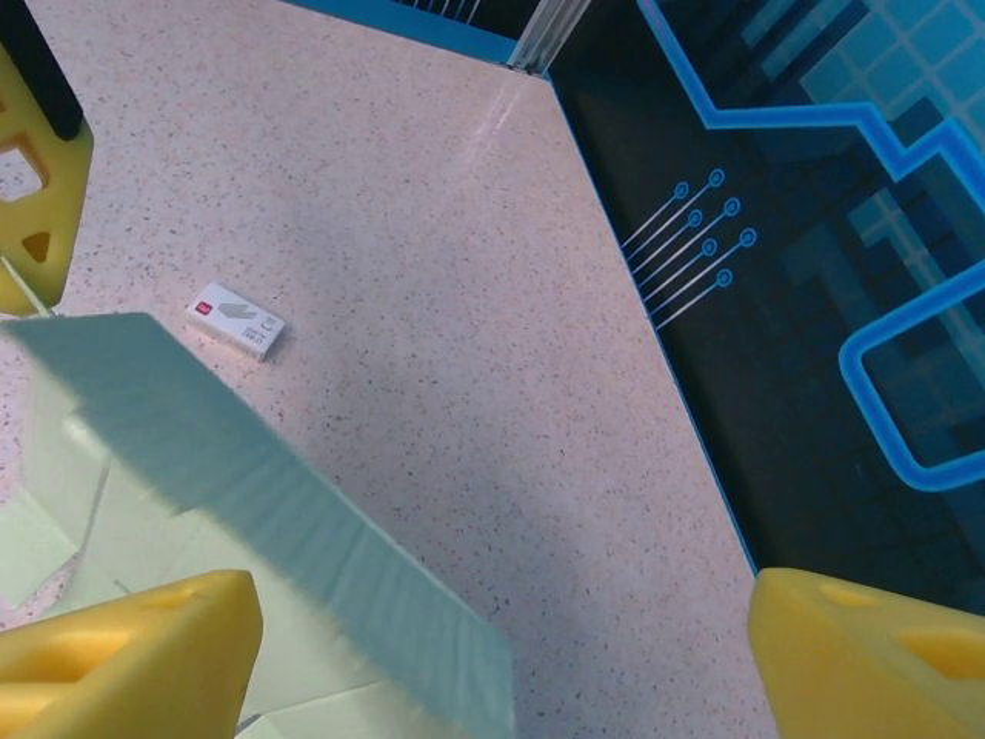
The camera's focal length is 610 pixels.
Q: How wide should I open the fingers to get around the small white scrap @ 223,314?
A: ~3 centimeters
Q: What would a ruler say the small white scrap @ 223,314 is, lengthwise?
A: ~6 centimeters
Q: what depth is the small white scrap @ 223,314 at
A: ~40 centimeters
